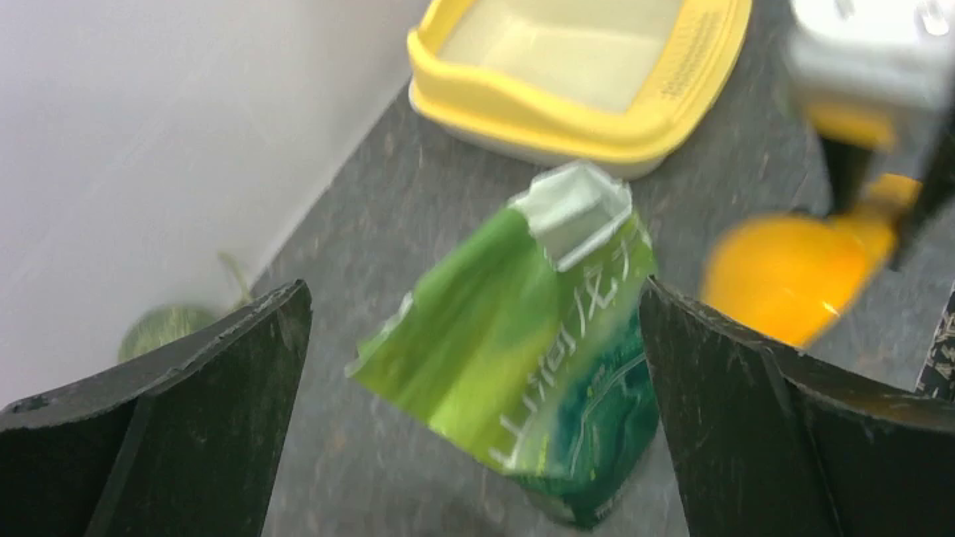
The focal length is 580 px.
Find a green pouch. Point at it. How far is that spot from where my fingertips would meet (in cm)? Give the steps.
Where the fingertips would meet: pixel (474, 292), depth ~ 14.9 cm
Green pouch: pixel (506, 354), depth ~ 33.8 cm
Forward = object depth - fingertip depth = 33.8 - 14.9 = 18.9 cm
Right of the fingertips ~ 1.6 cm
Down from the fingertips ~ 6.1 cm
Total distance = sqrt(forward**2 + right**2 + down**2) = sqrt(18.9**2 + 1.6**2 + 6.1**2) = 19.9 cm
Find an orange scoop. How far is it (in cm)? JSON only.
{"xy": [793, 264], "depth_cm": 23.5}
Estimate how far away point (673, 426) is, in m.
0.124
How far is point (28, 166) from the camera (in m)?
0.565
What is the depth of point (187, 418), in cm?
8.6
